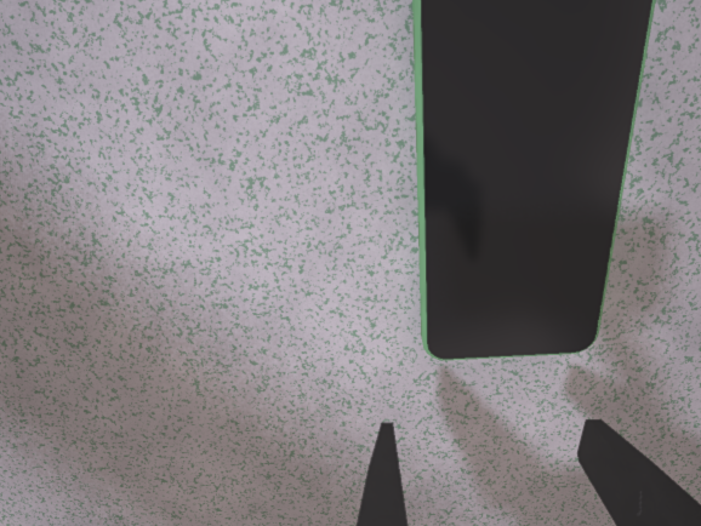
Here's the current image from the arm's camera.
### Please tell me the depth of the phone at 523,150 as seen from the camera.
I'd say 6.2in.

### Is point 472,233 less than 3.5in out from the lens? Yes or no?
no

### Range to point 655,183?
I'd say 6.6in.

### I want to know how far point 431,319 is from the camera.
Close to 7.4in.

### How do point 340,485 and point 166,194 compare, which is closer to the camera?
That would be point 166,194.

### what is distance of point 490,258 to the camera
Maybe 6.9in.

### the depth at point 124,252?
Its depth is about 7.4in.

